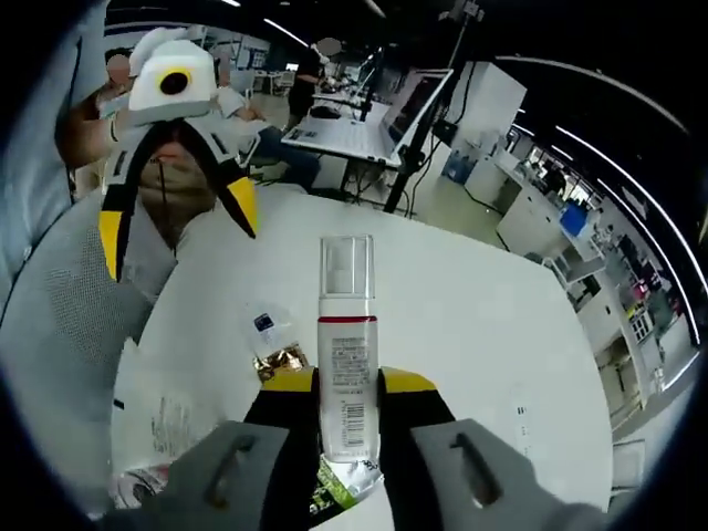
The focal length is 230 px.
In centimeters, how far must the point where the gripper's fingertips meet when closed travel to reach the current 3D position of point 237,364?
18.9

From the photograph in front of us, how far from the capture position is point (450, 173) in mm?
3253

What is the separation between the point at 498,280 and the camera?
504 mm

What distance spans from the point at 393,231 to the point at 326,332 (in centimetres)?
43.0

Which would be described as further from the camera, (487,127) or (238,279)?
(487,127)

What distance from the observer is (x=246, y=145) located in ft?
3.849

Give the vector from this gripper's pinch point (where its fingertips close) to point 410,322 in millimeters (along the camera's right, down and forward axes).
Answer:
(82, 33, 220)

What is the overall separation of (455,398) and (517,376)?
0.165 metres

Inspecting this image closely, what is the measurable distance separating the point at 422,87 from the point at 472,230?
220.5 centimetres

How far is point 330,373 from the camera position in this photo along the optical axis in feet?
0.324

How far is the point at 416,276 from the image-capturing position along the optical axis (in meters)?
0.427

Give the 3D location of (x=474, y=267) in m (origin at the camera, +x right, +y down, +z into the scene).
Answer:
(0.296, 0.004, 0.509)

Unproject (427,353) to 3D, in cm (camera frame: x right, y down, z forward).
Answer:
(11.3, 13.0, 31.4)

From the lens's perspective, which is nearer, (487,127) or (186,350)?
(186,350)

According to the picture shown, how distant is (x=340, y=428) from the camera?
9.3 centimetres

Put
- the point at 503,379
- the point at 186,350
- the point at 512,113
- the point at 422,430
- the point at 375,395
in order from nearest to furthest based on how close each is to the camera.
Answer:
the point at 422,430, the point at 375,395, the point at 186,350, the point at 503,379, the point at 512,113

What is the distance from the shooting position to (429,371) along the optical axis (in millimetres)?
295

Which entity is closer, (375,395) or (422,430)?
(422,430)

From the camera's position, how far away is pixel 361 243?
0.369ft

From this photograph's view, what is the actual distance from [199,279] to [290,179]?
4.426ft

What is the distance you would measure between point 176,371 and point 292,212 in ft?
1.177

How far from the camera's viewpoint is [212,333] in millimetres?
248

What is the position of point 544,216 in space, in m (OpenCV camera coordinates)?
(1.999, -0.508, 1.753)

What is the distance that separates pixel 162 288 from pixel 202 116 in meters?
0.257

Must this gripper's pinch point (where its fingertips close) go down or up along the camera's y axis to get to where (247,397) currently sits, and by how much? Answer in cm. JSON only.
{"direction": "down", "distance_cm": 9.1}

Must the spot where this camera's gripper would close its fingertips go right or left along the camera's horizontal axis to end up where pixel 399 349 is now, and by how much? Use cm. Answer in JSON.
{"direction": "right", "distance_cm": 5.7}

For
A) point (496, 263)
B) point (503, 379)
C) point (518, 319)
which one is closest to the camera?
point (503, 379)
